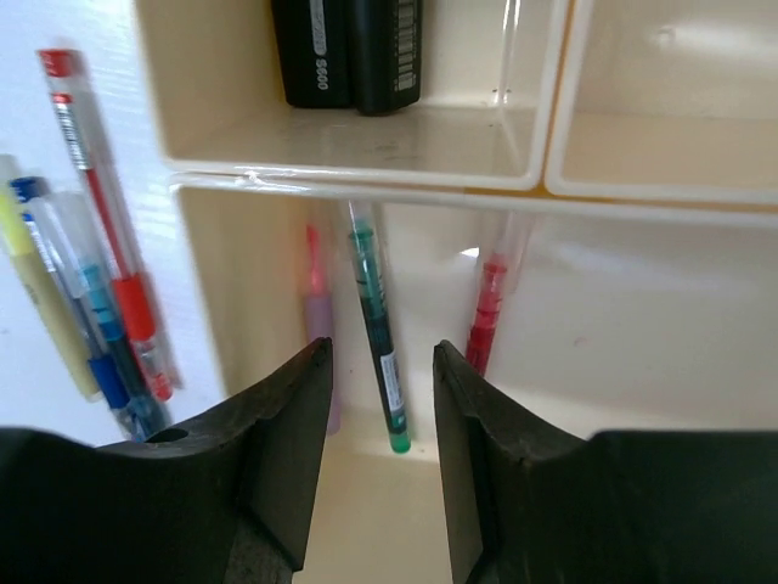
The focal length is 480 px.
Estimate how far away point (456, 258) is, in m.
0.17
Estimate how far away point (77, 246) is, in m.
0.19
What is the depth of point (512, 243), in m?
0.17
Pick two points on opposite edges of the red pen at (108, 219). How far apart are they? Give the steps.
Physical size ≈ 14.8 cm
Endpoints: (53, 50), (167, 398)
Size in the image = √((167 − 53)² + (398 − 50)²) = 366 px
